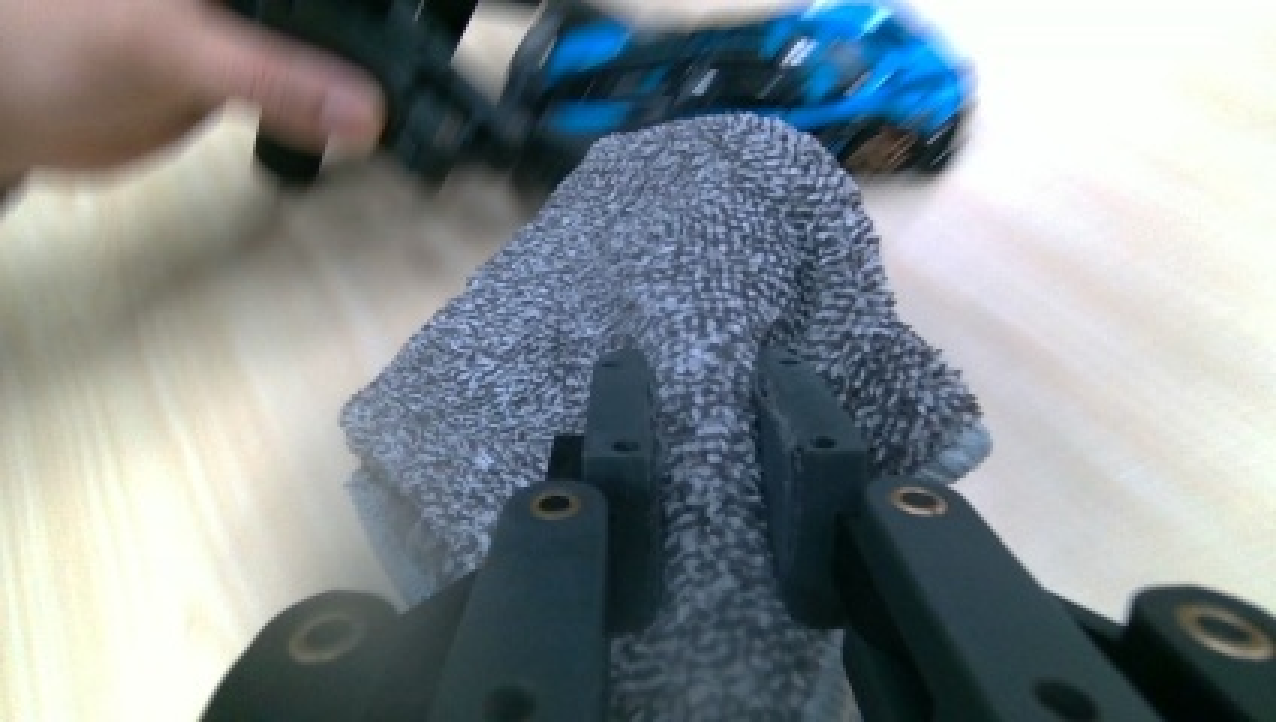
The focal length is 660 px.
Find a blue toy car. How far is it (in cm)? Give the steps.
Pixel: (838, 67)
Opposite edges: (507, 87), (970, 87)
Span in the image = 970 - 507 = 463 px
True span: about 14.3 cm
Depth = focal length * true span / span in the image = 660 * 14.3 / 463 = 20.4 cm
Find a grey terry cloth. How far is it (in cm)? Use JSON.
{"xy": [693, 254], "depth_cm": 12.3}
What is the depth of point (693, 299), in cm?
11.1
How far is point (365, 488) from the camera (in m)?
0.143
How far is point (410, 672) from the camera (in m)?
0.056
